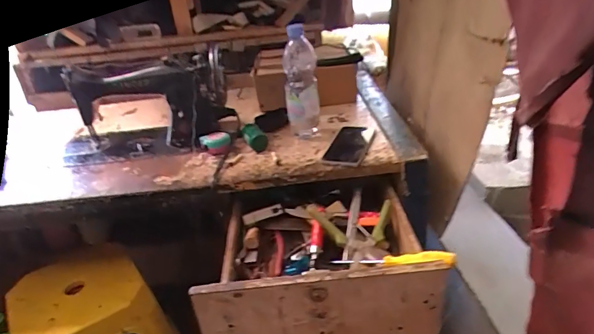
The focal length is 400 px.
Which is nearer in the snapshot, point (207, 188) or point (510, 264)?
point (207, 188)

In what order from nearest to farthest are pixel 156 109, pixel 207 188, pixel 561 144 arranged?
pixel 561 144
pixel 207 188
pixel 156 109

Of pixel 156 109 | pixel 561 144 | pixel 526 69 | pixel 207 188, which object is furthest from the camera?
pixel 156 109

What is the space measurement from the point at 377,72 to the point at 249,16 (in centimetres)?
51.4

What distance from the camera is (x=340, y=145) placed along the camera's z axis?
2.618ft

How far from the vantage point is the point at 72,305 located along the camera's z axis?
83.4 centimetres

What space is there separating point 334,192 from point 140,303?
0.468 metres

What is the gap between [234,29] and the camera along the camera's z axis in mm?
1190

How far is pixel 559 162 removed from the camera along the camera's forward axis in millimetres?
592

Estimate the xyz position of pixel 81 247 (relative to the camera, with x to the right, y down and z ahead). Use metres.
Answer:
(-0.617, 0.230, 1.150)

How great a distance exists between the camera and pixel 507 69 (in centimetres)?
67.4

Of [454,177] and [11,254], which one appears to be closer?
[454,177]

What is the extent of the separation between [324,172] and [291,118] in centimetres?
16.7

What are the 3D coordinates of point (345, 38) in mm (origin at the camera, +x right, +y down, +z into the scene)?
(233, -625, 1947)

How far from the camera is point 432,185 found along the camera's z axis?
2.519 feet

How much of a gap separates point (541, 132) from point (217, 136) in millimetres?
572

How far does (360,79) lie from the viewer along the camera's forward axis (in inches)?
45.90

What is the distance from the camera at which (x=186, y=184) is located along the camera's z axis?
0.743m

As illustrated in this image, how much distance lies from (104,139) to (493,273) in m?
1.054

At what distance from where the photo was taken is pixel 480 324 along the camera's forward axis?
87.5 cm

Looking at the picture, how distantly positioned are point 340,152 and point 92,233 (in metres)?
0.778

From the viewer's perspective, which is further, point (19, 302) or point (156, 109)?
point (156, 109)

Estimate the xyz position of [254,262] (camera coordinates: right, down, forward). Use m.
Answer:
(-0.073, 0.164, 0.691)
